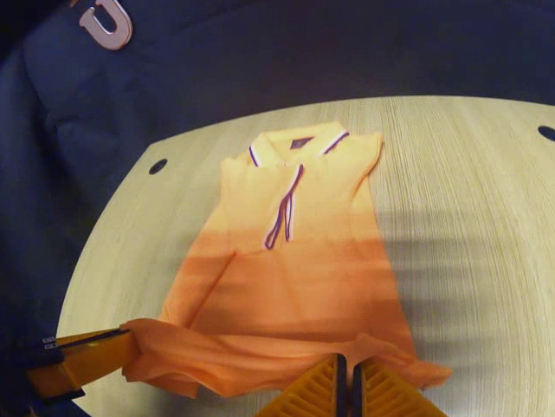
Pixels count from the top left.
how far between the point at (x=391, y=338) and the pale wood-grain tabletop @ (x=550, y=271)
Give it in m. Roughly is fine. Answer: 0.20
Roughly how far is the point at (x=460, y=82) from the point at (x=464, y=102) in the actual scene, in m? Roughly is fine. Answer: 0.05
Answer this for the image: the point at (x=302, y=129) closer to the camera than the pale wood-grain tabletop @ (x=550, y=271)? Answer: No.
